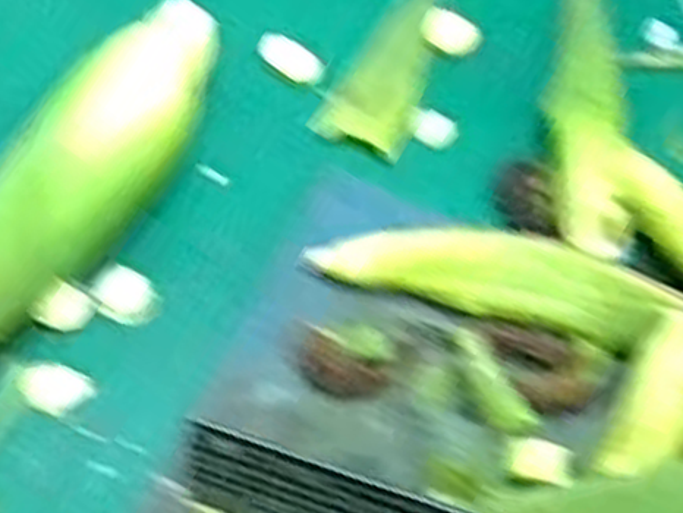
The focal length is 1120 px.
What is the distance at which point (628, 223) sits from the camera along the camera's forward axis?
2.010ft

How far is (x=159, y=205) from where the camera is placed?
632mm

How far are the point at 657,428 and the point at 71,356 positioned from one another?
295mm

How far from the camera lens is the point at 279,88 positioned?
66.3cm

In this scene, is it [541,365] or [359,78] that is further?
[359,78]

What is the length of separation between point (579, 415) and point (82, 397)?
0.25 metres

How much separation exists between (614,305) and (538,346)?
0.04 meters

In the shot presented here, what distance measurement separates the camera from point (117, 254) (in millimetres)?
602

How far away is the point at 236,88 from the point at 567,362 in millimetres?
249

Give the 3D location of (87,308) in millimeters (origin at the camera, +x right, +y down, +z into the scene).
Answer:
(-136, 28, 587)

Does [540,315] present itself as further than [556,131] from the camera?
No

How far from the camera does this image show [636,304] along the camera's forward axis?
0.57 m

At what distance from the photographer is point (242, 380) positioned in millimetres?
576

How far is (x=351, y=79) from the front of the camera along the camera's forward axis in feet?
2.19

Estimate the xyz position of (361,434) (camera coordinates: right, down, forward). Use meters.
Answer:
(0.010, 0.089, 0.556)

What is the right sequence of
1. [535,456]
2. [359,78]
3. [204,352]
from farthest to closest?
[359,78]
[204,352]
[535,456]

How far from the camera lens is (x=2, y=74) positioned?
676 mm

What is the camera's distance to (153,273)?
606mm

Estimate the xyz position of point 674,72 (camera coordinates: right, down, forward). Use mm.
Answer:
(200, -111, 695)

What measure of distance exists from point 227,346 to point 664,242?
0.24 metres

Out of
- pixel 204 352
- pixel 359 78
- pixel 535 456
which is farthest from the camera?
pixel 359 78

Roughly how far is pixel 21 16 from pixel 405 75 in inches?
9.71

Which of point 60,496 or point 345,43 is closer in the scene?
point 60,496
